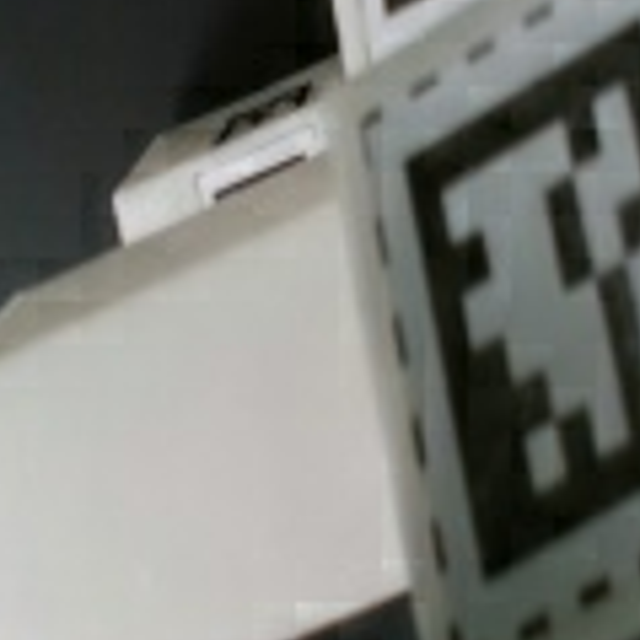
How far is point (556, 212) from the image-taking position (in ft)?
0.21

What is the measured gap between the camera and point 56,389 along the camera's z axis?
0.356 feet

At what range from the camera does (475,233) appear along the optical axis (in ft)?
0.21

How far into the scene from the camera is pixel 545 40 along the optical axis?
66 mm

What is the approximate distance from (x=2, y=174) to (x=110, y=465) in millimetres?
122

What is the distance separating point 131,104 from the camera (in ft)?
0.68

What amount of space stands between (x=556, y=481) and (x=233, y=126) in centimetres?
12.8

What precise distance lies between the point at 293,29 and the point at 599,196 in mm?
140

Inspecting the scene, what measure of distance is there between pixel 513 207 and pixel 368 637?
6.38 inches

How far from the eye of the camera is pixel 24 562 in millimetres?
113

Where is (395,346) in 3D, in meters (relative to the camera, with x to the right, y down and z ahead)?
(0.006, 0.001, 0.065)

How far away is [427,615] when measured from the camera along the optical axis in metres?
0.06

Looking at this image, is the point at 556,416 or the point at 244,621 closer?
the point at 556,416

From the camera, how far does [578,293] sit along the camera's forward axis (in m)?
0.06

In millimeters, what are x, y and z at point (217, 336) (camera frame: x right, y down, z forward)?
(-12, 1, 104)

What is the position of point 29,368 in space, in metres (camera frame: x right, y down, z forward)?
(-0.036, 0.003, 0.109)

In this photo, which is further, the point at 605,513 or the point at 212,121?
the point at 212,121

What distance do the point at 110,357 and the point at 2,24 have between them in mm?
121

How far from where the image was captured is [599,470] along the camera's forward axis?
6.3 cm

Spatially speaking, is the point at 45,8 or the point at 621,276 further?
the point at 45,8

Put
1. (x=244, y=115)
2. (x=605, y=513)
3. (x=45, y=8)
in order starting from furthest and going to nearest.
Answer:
1. (x=45, y=8)
2. (x=244, y=115)
3. (x=605, y=513)

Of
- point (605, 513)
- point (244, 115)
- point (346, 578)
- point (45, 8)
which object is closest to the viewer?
point (605, 513)

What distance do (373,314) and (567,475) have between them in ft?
0.05
